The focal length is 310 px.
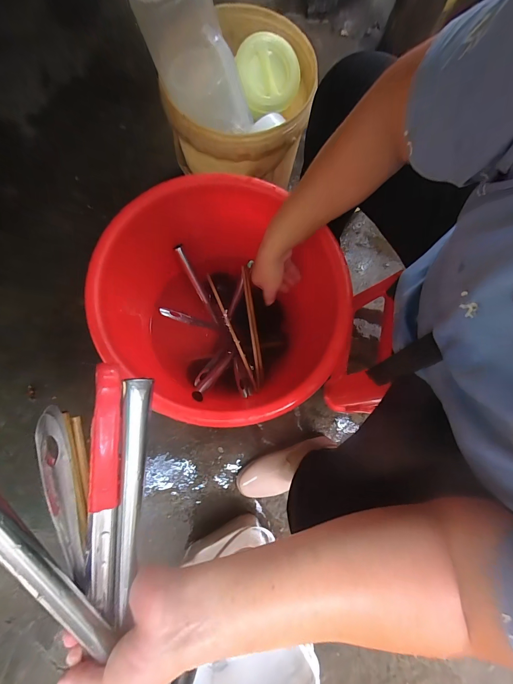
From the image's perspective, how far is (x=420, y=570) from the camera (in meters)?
0.232

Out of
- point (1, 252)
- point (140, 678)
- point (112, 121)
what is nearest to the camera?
point (140, 678)

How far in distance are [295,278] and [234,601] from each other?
48.5 cm

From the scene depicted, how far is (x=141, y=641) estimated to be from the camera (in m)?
0.223

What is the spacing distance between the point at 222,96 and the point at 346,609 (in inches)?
29.48

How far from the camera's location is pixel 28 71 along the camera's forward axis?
885mm

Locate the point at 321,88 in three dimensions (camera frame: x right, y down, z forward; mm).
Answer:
(97, -375, 451)

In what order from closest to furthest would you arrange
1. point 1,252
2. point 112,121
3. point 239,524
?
point 239,524 → point 1,252 → point 112,121

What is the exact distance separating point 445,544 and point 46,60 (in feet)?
4.989

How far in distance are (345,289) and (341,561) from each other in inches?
13.79

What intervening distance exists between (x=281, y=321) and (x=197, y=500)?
467 millimetres

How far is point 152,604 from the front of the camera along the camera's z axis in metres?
0.232

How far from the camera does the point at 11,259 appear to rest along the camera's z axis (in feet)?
2.685

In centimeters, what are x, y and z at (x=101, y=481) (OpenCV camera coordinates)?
(-12.4, 11.1, 24.5)

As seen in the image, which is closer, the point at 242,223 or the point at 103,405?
the point at 103,405

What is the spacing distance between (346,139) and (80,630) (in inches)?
20.03

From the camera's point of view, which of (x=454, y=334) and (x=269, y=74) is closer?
(x=454, y=334)

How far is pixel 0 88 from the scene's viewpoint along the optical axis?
2.860ft

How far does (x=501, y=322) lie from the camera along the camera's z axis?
0.220 meters

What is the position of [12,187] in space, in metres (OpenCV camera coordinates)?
(-0.665, -0.421, 0.831)

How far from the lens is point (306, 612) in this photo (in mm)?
229

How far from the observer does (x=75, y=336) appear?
0.758 m

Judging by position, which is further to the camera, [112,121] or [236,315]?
[112,121]
